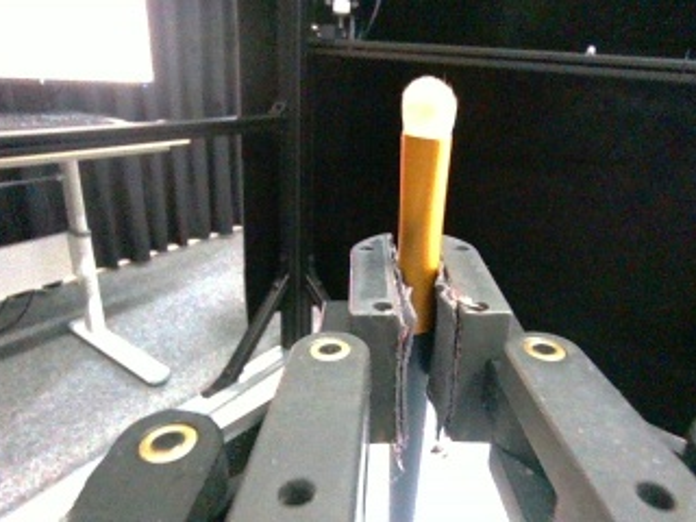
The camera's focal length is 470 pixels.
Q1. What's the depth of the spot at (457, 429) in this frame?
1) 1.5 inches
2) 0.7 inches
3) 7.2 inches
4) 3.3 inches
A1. 4

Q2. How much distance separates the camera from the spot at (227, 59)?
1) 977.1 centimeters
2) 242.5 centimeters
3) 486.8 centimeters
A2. 2

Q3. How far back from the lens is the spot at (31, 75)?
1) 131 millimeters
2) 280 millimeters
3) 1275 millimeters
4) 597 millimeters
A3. 3

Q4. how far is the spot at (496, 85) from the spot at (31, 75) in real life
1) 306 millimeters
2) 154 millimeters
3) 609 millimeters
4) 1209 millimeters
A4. 4

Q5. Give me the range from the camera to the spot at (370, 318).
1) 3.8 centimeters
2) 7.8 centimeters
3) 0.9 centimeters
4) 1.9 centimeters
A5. 2

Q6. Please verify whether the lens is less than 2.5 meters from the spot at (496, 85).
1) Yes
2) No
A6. 1

